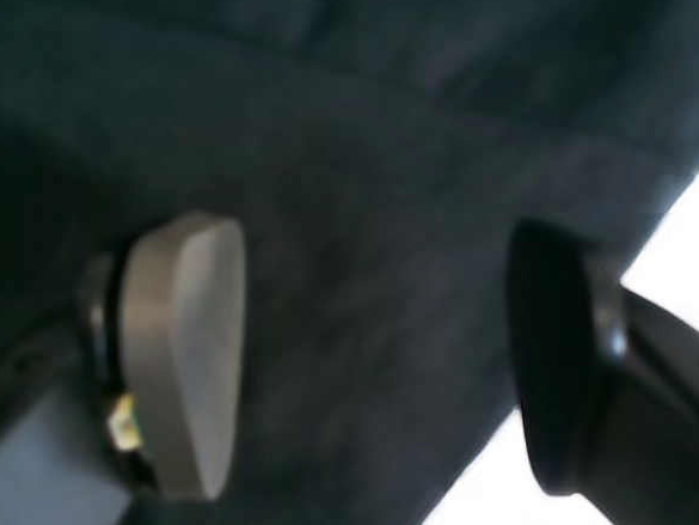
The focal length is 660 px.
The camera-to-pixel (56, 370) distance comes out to 3.1 inches.
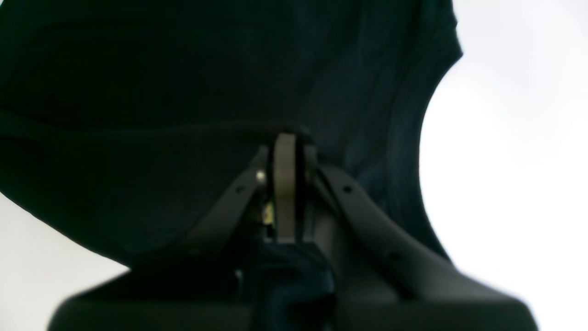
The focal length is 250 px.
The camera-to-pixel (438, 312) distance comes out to 1.5 inches.
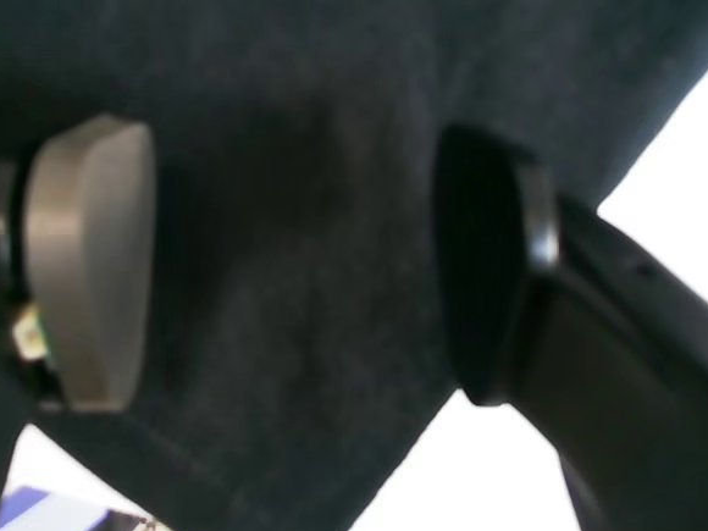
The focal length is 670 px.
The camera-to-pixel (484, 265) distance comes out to 3.6 inches.
